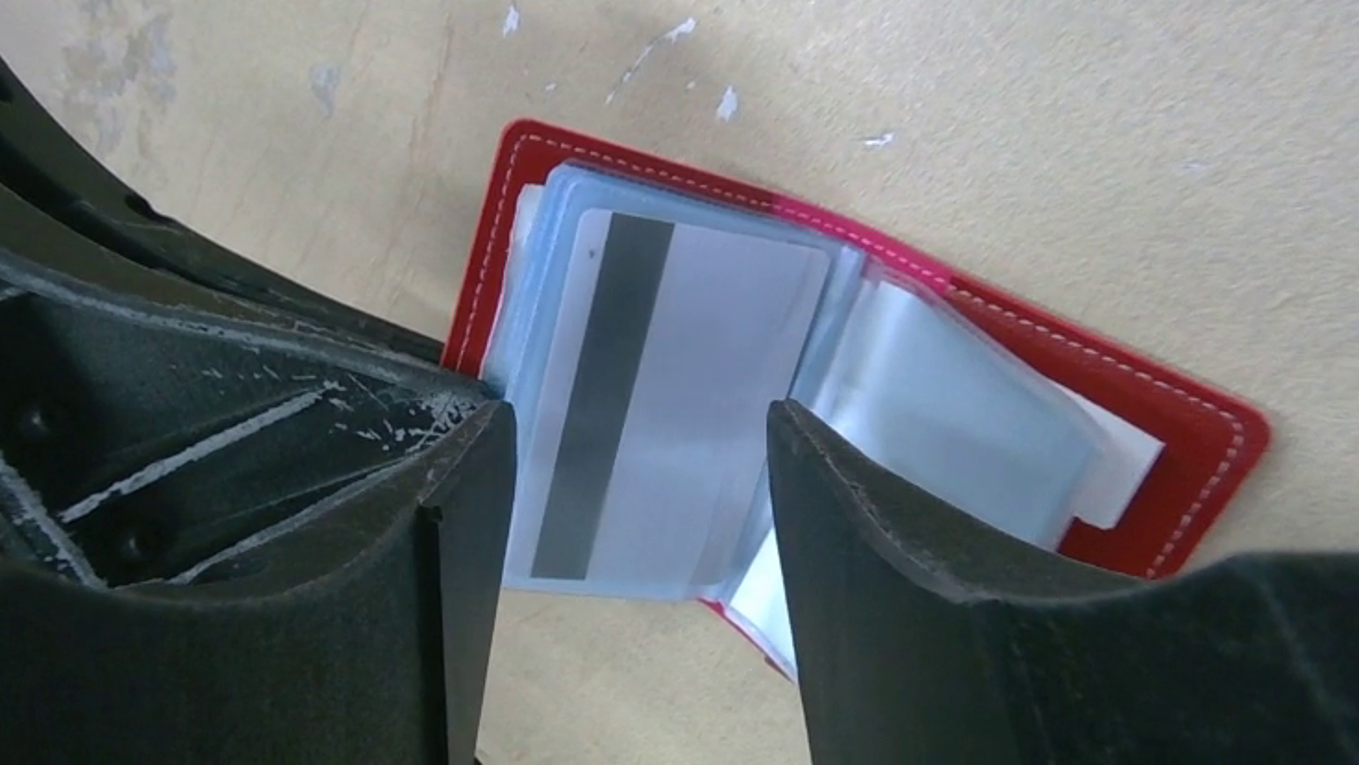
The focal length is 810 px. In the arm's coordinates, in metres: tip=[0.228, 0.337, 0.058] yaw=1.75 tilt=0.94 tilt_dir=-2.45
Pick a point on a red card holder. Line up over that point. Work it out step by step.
Red card holder: at (1208, 426)
Going straight down, the gripper lands at: (675, 404)
Error right in the image ~ 0.088 m
Error up in the image ~ -0.001 m
Image right, in the arm's axes = (cos(yaw), sin(yaw)) = (cos(1.75), sin(1.75)) = (-0.178, 0.984)
Image up, in the arm's axes = (-sin(yaw), cos(yaw)) = (-0.984, -0.178)
Move = error right * image right + error up * image up = 0.088 * (-0.178, 0.984) + (-0.001) * (-0.984, -0.178) = (-0.015, 0.087) m
Goal = tip + move = (0.228, 0.337) + (-0.015, 0.087) = (0.213, 0.424) m
Length of the move = sqrt((-0.015)**2 + 0.087**2) = 0.088 m
Lined up already (within 0.02 m)? 0.088 >= 0.02, so no
